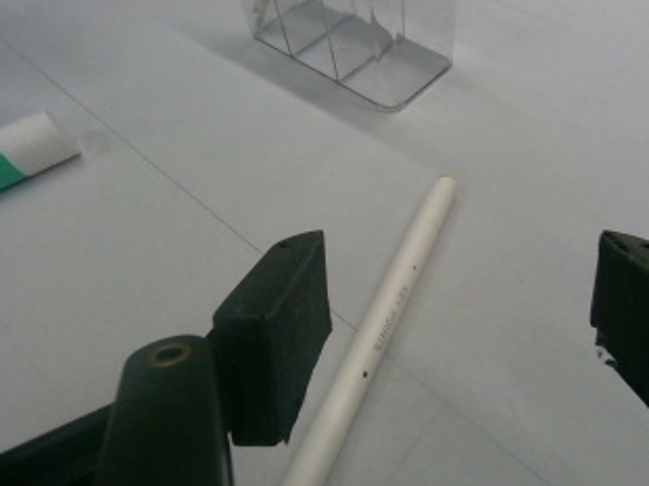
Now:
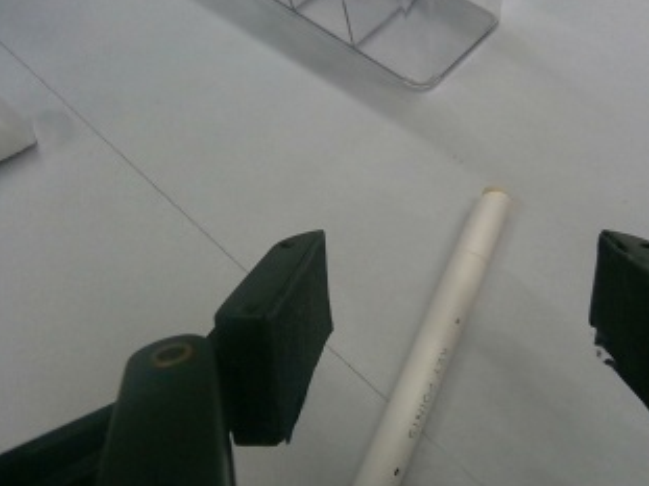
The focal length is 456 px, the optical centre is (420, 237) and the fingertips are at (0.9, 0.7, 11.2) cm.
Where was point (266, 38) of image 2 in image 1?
[269, 77]
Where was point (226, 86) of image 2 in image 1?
[236, 111]
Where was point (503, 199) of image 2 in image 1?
[452, 182]
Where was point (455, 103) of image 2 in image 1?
[418, 121]
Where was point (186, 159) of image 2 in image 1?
[202, 164]
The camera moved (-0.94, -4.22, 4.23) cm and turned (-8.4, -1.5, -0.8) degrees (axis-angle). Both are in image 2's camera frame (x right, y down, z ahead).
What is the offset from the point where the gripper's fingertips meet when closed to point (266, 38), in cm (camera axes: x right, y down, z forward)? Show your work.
In image 1: (269, 77)
Lens distortion: small
With the camera's turn undone = (269, 77) rotated by (8.4, 1.5, 0.8) degrees = (276, -3)
Shift in y = -3 − 38 = -41 px
Pixels from centre = -3 − 237 = -240 px
Depth = (focal length × move down − pixels from centre × move ahead) / shift = (456 × (-4.22) − (-240) × 4.23) / (-41) = (-1924.32 − (-1015.2)) / (-41) = -909.12 / (-41) = 22.2 cm
Right of the camera = (x − centre x) × depth / focal length = (266 − 420) × 22.2 / 456 = -7.5 cm
Down from the camera = (y − centre y) × depth / focal length = (38 − 237) × 22.2 / 456 = -9.7 cm
From the fingertips = (right, down, depth) − fingertips = (-7.5, -9.7, 22.2) − (0.9, 0.7, 11.2) = (-8.4, -10.4, 11.0) cm
If I closed now, would that point be between the fingertips? no
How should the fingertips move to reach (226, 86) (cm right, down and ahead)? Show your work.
In image 1: (236, 111)
Lens distortion: small
With the camera's turn undone = (236, 111) rotated by (8.4, 1.5, 0.8) degrees = (243, 35)
Shift in y = 35 − 86 = -51 px
Pixels from centre = 35 − 237 = -202 px
Depth = (focal length × move down − pixels from centre × move ahead) / shift = (456 × (-4.22) − (-202) × 4.23) / (-51) = (-1924.32 − (-854.46)) / (-51) = -1069.86 / (-51) = 21.0 cm
Right of the camera = (x − centre x) × depth / focal length = (226 − 420) × 21.0 / 456 = -8.9 cm
Down from the camera = (y − centre y) × depth / focal length = (86 − 237) × 21.0 / 456 = -7.0 cm
From the fingertips = (right, down, depth) − fingertips = (-8.9, -7.0, 21.0) − (0.9, 0.7, 11.2) = (-9.8, -7.7, 9.8) cm
If I closed now, would that point be between the fingertips? no
